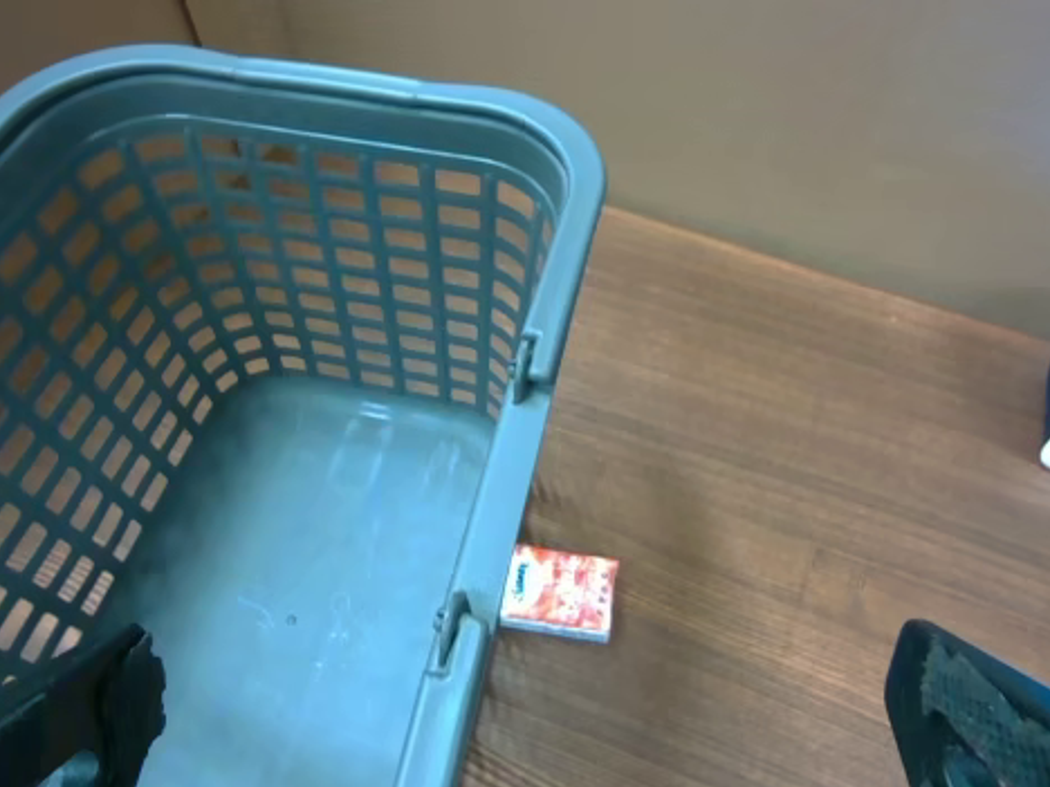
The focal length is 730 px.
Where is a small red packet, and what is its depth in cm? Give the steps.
Location: (557, 604)
Endpoints: (553, 632), (566, 552)
Span in the image = √((566 − 553)² + (632 − 552)²) = 81 px
True span ≈ 5.2 cm
Distance from the camera = focal length × true span / span in the image = 730 × 5.2 / 81 = 46.9 cm
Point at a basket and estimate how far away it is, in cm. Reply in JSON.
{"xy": [189, 326], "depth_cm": 49.6}
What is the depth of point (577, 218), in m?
0.313
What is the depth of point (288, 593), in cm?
48.5
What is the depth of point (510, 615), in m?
0.474
